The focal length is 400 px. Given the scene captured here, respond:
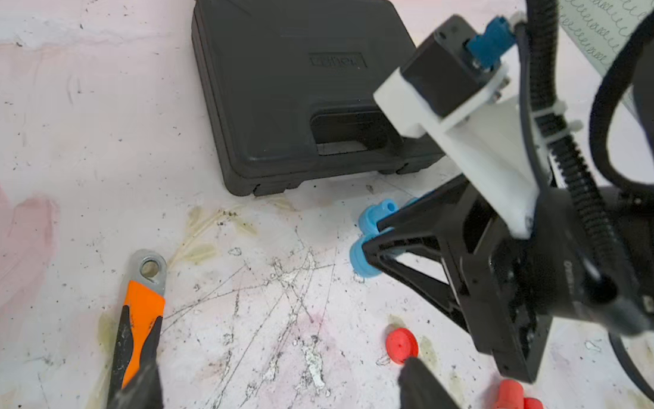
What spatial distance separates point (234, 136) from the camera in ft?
0.998

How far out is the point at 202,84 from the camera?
0.360 meters

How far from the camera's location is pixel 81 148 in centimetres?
31.1

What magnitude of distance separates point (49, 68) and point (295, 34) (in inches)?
8.94

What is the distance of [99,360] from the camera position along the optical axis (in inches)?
10.47

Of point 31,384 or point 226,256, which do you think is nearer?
point 31,384

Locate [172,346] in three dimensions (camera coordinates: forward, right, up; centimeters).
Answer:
(28.7, -11.2, -9.4)

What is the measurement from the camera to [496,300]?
181 millimetres

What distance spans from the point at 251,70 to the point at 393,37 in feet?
0.571

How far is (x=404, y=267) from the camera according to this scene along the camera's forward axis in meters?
0.262

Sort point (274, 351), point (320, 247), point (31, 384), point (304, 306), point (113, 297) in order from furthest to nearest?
point (320, 247) → point (304, 306) → point (274, 351) → point (113, 297) → point (31, 384)

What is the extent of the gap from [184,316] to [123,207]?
0.095 m

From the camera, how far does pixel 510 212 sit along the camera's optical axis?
18.6 centimetres

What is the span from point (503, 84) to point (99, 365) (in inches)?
11.22

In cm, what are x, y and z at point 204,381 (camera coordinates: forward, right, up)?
(28.8, -8.8, -11.5)

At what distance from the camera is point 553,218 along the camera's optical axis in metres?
0.187

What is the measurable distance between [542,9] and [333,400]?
0.905ft

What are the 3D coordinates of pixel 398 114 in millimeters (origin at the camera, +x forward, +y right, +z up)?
(197, 33, 42)

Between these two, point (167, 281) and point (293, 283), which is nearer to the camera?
point (167, 281)

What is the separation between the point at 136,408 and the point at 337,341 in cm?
27.1

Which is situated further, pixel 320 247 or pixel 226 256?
pixel 320 247

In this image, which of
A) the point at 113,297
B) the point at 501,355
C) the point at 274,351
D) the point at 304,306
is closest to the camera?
the point at 501,355

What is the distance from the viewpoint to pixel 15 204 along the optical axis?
0.276 metres
